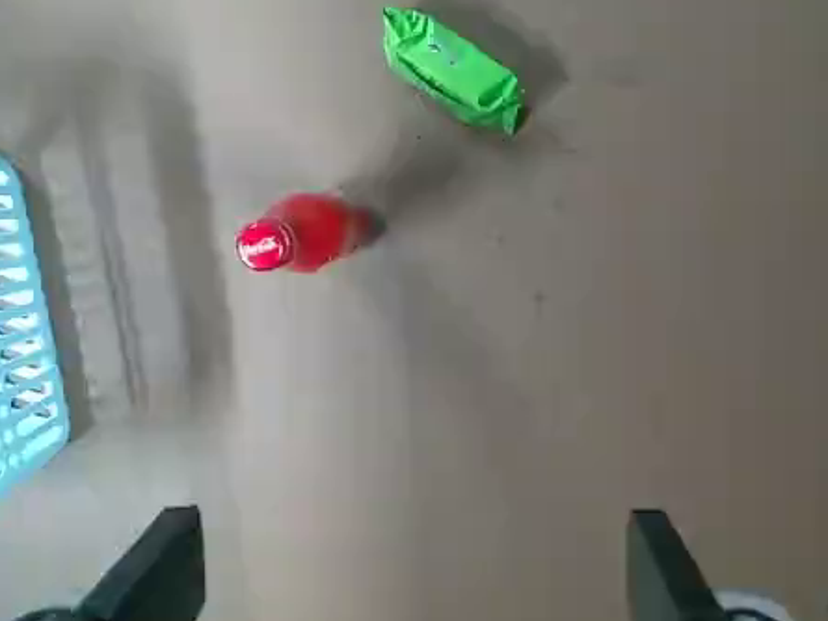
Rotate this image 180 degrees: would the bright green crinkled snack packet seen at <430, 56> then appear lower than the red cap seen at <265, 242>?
Yes
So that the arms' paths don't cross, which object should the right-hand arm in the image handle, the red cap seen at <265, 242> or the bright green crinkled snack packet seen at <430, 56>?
The bright green crinkled snack packet
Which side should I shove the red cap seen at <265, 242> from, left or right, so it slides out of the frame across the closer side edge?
Right
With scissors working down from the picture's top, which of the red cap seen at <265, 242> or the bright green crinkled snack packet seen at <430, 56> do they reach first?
The bright green crinkled snack packet
